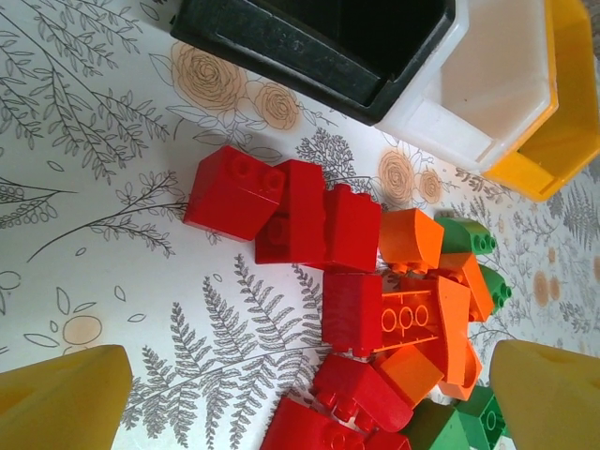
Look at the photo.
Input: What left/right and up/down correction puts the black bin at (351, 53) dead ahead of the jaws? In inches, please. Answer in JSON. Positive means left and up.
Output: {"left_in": -0.8, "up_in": 2.7}
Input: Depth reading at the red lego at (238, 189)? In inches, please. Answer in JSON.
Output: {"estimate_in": 6.0}
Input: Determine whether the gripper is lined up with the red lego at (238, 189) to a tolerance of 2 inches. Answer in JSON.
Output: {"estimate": true}
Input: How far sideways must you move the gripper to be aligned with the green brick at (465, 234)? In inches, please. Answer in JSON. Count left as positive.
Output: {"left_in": -4.6}
